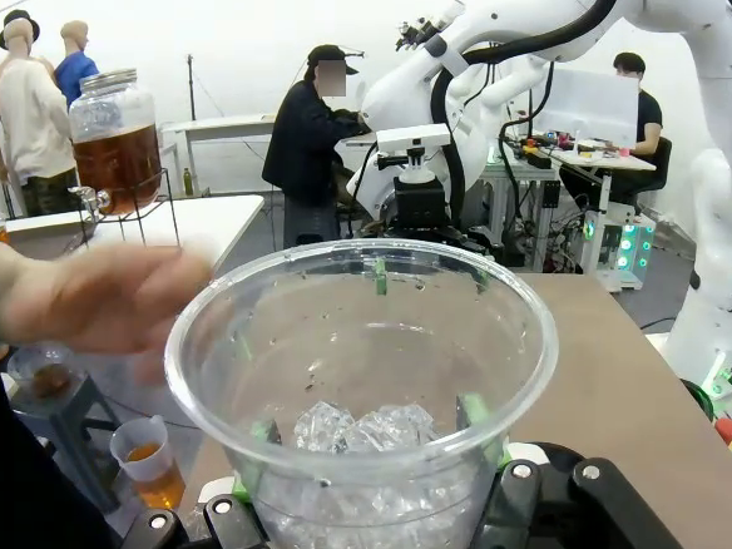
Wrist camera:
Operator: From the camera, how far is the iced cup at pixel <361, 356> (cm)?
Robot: Estimated at 17.4 cm.
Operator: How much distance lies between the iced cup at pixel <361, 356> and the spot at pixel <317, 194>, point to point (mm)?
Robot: approx 2019 mm
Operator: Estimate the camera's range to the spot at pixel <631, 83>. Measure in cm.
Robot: The camera is 184.2 cm from the spot at pixel <631, 83>.
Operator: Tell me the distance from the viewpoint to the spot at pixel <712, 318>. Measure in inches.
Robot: I'd say 22.9 in.
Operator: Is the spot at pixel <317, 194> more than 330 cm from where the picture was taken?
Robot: no
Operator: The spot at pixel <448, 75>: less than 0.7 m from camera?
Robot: yes
